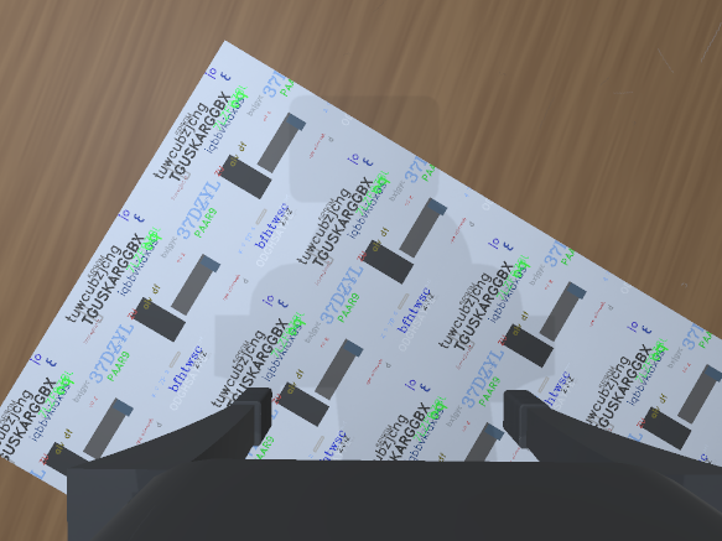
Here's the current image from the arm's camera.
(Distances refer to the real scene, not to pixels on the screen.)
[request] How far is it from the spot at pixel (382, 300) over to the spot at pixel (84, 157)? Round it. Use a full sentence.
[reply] The spot at pixel (382, 300) and the spot at pixel (84, 157) sit about 6in from each other.
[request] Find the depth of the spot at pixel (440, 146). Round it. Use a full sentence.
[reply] The photo places the spot at pixel (440, 146) at a depth of 7in.
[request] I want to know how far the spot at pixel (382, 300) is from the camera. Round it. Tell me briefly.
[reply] The depth of the spot at pixel (382, 300) is 7in.
